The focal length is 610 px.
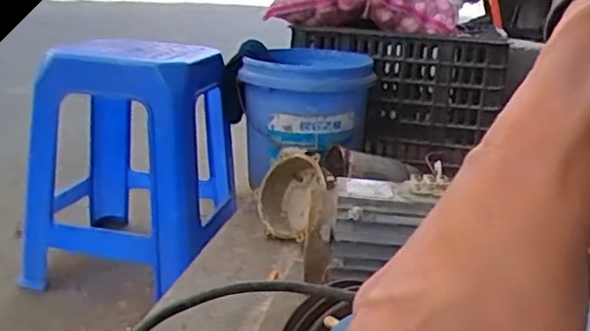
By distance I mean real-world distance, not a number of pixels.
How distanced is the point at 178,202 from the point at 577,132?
40.28 inches

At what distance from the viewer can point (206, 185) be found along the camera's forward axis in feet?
4.781

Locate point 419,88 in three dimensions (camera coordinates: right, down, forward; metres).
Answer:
(0.275, -0.172, 1.358)

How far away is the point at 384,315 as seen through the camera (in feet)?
0.674

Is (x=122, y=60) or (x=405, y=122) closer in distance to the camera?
(x=122, y=60)

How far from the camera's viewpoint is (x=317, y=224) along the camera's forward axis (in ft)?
2.361

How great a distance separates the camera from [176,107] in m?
1.154

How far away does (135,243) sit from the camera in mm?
1129

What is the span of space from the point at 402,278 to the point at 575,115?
0.255 ft

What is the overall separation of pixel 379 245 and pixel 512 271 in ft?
1.701

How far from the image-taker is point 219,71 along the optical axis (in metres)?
1.262

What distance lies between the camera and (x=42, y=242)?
120.4cm

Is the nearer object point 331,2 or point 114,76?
point 114,76

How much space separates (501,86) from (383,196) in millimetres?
724

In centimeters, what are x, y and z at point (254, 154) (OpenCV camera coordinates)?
(-8.7, -2.4, 132.4)

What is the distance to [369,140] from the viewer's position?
57.18 inches

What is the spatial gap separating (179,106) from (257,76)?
0.535 feet

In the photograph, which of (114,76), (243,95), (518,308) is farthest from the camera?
(243,95)

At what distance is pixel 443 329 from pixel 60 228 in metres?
1.080

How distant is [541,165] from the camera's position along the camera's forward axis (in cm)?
19.5

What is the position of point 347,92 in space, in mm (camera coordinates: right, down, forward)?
(98, -137, 1157)

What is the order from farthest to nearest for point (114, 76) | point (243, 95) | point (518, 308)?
point (243, 95), point (114, 76), point (518, 308)
